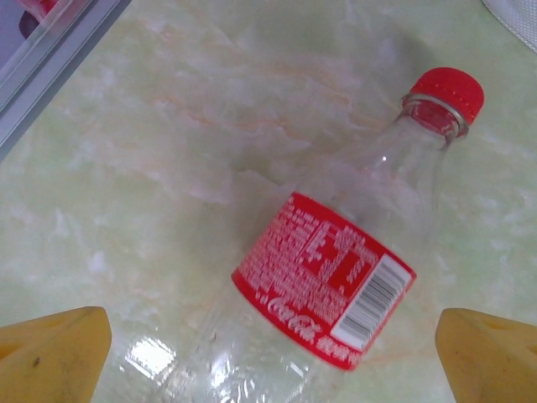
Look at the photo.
If the robot grabbed the red cap near column 448, row 84 when it meant to grab the red-capped bottle near column 312, row 294, did it err to the left or right?
right
If the robot must leave behind whichever item appears nearer the bottom of the photo, which of the red-capped bottle near column 312, row 294 or the red cap near column 448, row 84 does it take?
the red cap
After turning the printed photo 180 degrees, which side of the red-capped bottle near column 312, row 294 is the red cap near column 448, row 84 on, right or left?
left
If the gripper ignored the item closer to the image's bottom edge, which of the red cap near column 448, row 84 or the red-capped bottle near column 312, row 294 would it pick?
the red cap
